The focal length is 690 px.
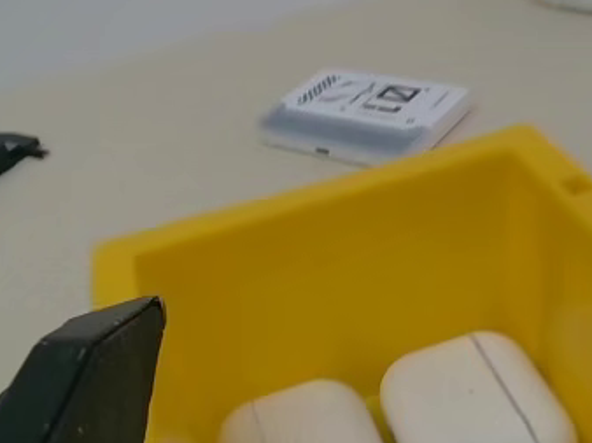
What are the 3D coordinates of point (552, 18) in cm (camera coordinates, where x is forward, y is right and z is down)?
(43.7, 16.2, -12.8)

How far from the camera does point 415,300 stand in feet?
0.609

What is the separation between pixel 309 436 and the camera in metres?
0.168

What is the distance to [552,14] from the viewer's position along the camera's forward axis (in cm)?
44.2

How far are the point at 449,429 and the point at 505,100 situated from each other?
0.231 m

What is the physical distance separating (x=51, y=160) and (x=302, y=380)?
0.257 m

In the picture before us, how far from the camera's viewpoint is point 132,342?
89 mm

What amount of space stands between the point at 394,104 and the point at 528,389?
0.674 ft

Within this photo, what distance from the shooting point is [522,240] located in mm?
175

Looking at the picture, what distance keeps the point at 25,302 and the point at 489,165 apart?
0.632ft

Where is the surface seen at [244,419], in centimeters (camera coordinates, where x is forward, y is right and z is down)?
(17.7, -1.3, 5.2)

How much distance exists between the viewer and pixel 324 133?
338 mm

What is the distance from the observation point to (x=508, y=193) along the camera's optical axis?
0.176 meters

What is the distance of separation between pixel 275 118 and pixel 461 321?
0.647 feet

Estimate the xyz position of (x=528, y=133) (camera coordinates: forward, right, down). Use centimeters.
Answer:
(17.6, 5.9, -2.2)

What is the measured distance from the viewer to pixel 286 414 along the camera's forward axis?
0.573 ft

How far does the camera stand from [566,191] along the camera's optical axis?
155 millimetres
